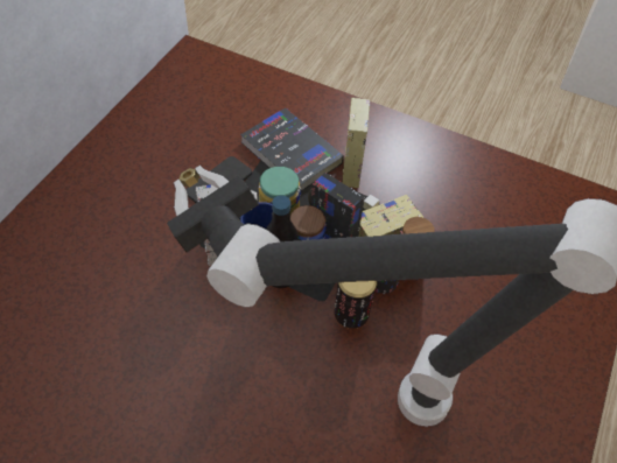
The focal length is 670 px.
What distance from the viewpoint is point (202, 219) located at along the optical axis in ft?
2.935

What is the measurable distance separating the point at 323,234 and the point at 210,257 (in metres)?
0.219

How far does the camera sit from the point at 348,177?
4.684 feet

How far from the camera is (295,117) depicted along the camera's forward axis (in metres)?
1.535

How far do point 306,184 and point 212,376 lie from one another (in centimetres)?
46.1

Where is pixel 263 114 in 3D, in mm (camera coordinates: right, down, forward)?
(-107, -274, 1572)

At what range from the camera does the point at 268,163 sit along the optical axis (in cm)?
147.1

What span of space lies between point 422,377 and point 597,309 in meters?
0.468

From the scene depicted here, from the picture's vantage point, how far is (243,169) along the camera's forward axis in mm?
1460

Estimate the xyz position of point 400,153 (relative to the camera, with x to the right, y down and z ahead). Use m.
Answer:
(0.208, -0.177, 1.516)

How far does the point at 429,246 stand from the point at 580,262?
0.503 ft

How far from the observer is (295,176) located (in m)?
1.329

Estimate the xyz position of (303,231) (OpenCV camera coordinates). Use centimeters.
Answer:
(-0.9, 0.0, 122.7)

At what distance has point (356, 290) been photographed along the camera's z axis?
116.2 cm

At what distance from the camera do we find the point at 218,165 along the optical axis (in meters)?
1.466

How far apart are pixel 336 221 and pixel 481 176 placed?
0.408 meters

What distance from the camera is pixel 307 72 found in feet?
9.458
